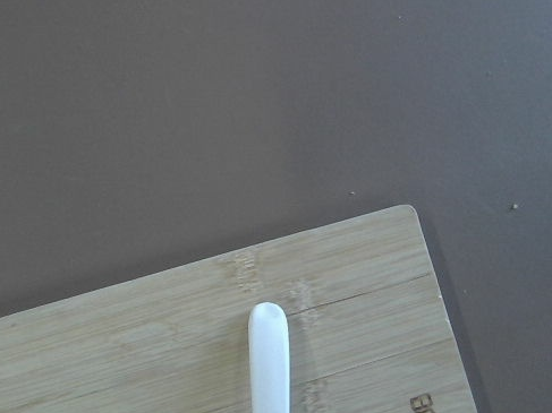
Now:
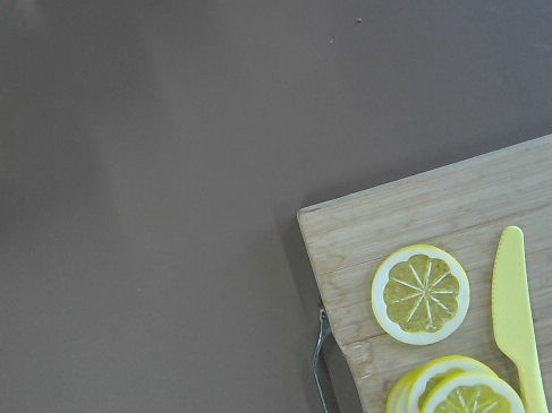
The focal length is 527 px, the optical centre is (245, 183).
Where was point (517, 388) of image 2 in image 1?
out of view
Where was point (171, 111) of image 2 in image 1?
out of view
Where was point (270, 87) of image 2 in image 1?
out of view
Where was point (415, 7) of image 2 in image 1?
out of view
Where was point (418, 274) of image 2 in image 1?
out of view
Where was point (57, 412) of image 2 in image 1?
out of view
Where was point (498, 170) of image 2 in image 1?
out of view
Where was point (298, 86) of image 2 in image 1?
out of view
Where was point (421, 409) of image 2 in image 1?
out of view
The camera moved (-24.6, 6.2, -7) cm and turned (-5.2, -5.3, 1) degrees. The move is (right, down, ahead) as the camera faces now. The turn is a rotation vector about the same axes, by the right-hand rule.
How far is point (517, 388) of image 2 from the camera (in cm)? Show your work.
Same point in image 1: out of view, so can't triangulate
Estimated depth ≈ 30.8 cm
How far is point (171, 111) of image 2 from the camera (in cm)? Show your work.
Same point in image 1: out of view, so can't triangulate
Estimated depth ≈ 33.8 cm
